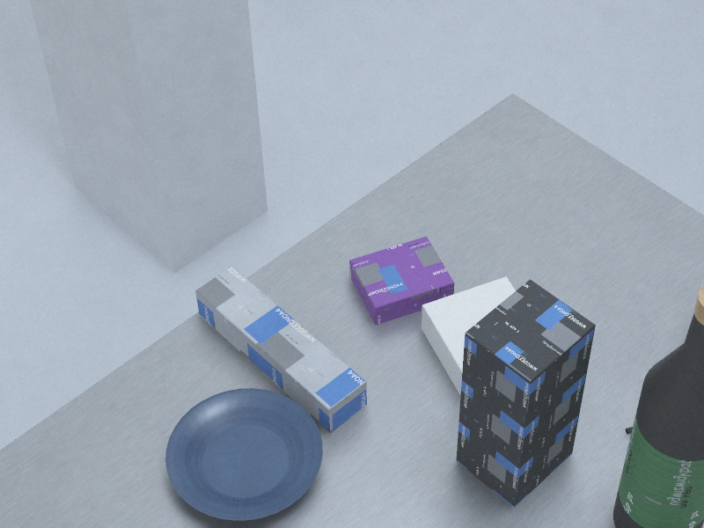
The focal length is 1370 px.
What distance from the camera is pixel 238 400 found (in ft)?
4.19

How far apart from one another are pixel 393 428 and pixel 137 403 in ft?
0.80

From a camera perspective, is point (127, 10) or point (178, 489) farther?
point (127, 10)

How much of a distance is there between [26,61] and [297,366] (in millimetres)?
1988

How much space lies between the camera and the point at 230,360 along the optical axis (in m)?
1.32

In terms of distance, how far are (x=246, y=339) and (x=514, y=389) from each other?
30.8 centimetres

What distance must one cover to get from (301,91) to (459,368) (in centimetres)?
178.2

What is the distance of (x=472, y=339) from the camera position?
43.36 inches

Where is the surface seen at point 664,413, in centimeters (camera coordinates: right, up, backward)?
(23.7, -11.3, -104.1)

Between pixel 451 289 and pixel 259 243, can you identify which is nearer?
pixel 451 289

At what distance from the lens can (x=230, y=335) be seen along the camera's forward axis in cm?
132.8

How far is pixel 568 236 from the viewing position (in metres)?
1.42

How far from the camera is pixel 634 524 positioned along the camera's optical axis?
1.16 m

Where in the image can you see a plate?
[244, 454]

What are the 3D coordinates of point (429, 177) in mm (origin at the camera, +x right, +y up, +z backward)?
(84, 94, -1485)

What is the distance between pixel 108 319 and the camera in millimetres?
2564

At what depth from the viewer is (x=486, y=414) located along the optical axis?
1154 millimetres

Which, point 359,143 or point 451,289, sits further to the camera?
point 359,143
